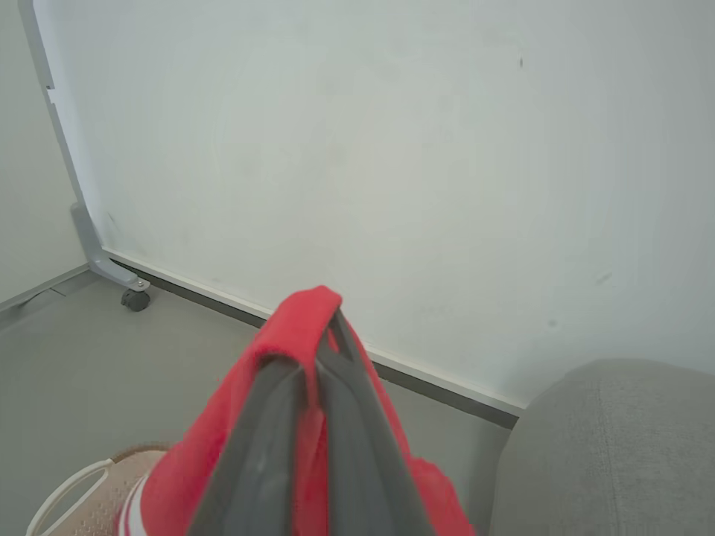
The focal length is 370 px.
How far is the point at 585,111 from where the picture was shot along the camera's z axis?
1.446 feet

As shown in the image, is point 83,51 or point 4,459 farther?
point 83,51

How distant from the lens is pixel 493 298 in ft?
1.917

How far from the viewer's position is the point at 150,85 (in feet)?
2.218

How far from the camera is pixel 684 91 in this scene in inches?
15.65

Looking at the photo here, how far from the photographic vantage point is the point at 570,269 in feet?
1.708

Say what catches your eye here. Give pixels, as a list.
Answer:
- red cloth (288, 327)
- basket (95, 484)

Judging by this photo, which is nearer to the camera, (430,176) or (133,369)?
(430,176)

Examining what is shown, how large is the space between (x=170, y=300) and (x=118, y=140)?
1.298ft

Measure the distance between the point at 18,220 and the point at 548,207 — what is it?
102.8 centimetres

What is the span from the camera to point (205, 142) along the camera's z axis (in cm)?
68.1

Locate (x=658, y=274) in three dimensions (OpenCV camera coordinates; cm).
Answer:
(38.7, 0.8, 48.0)

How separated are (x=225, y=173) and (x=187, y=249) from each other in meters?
0.249

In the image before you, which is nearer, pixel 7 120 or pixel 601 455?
pixel 601 455

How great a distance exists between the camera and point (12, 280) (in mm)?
749

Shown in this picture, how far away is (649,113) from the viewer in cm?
41.8

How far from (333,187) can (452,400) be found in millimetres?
463

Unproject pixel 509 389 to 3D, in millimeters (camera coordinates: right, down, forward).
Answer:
(272, 217, 645)
